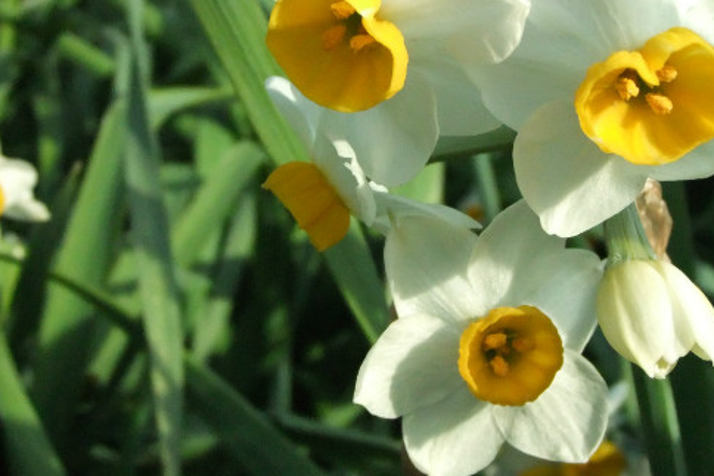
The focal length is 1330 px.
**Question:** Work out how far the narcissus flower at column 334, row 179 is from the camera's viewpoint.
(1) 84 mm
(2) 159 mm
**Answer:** 2

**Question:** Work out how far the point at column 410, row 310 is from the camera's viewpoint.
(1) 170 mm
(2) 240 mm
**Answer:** 1

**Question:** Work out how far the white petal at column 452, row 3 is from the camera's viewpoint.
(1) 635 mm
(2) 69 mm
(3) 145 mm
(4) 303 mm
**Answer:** 3

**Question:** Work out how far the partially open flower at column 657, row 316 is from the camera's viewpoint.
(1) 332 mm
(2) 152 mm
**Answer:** 2

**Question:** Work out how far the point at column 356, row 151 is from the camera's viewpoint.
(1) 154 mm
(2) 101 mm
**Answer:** 1

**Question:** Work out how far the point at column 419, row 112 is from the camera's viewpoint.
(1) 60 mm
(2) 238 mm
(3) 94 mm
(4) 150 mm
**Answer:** 4

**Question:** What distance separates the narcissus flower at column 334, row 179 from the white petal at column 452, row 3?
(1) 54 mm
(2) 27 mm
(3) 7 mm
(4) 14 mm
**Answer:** 2

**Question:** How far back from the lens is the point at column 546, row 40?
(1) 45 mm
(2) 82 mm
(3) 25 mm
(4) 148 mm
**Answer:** 4

